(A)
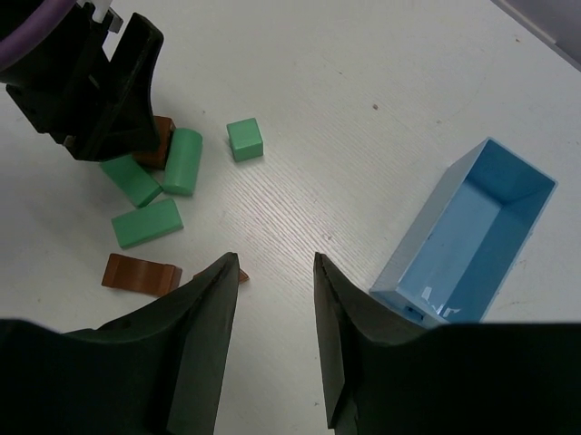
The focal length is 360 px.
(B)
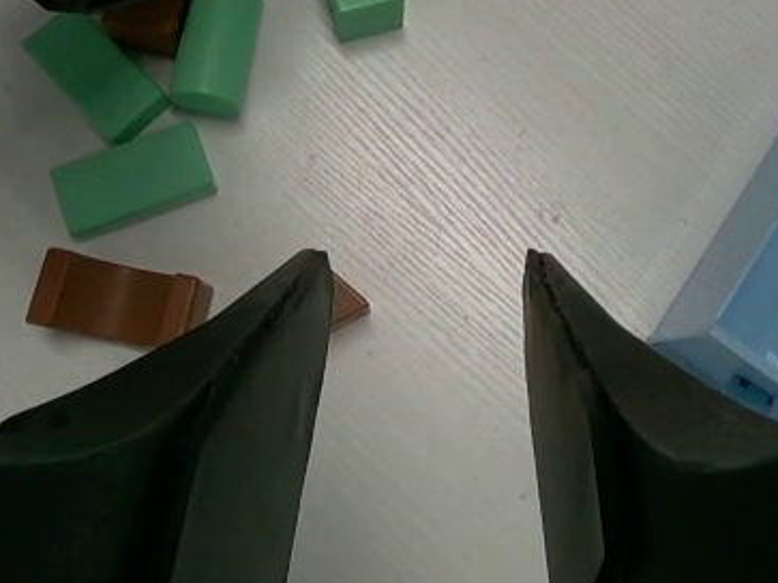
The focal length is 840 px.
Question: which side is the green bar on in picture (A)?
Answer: left

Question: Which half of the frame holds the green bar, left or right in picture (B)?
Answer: left

